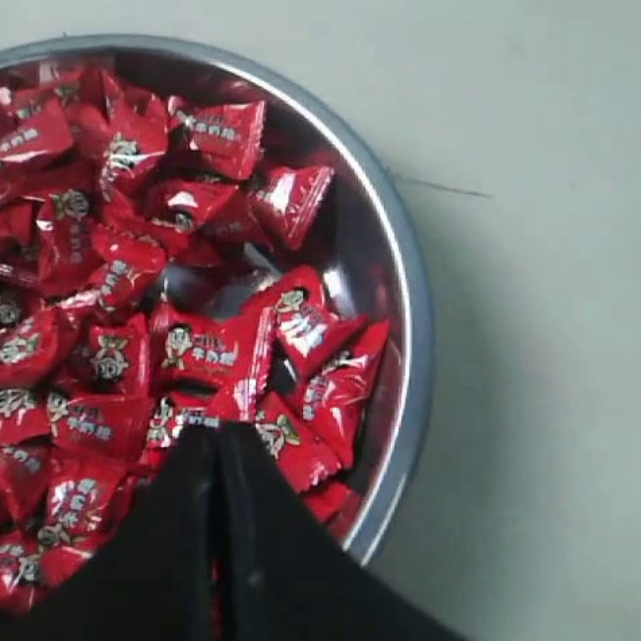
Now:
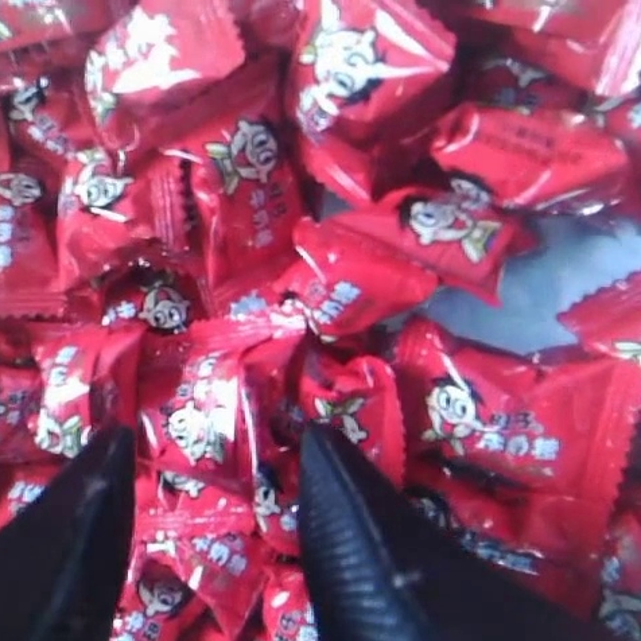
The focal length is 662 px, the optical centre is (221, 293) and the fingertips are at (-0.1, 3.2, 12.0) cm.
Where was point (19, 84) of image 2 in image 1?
out of view
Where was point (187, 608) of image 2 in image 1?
out of view
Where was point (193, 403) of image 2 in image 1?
[19, 336]
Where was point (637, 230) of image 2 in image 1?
[273, 267]
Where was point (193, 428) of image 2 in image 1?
[16, 350]
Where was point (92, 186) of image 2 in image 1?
out of view
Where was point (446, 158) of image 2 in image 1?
[171, 202]
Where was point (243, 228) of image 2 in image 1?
[64, 246]
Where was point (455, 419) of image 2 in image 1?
[179, 345]
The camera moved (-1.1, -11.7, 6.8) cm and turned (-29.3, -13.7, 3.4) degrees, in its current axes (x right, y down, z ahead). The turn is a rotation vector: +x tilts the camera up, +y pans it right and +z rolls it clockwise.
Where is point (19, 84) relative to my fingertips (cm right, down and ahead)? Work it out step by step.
In image 1: out of view, so can't triangulate
Estimated depth ≈ 13.9 cm
Right of the camera = (x − centre x) × depth ÷ focal length = (19 − 221) × 13.9 ÷ 662 = -4.2 cm
Down from the camera = (y − centre y) × depth ÷ focal length = (84 − 293) × 13.9 ÷ 662 = -4.4 cm
From the fingertips = (right, down, depth) − fingertips = (-4.2, -4.4, 13.9) − (-0.1, 3.2, 12.0) = (-4.1, -7.6, 1.9) cm
Between the fingers? no
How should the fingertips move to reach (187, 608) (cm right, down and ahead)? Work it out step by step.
In image 1: out of view, so can't triangulate
Estimated depth ≈ 15.8 cm
Right of the camera = (x − centre x) × depth ÷ focal length = (187 − 221) × 15.8 ÷ 662 = -0.8 cm
Down from the camera = (y − centre y) × depth ÷ focal length = (608 − 293) × 15.8 ÷ 662 = 7.5 cm
From the fingertips = (right, down, depth) − fingertips = (-0.8, 7.5, 15.8) − (-0.1, 3.2, 12.0) = (-0.7, 4.3, 3.8) cm
Between the fingers? no
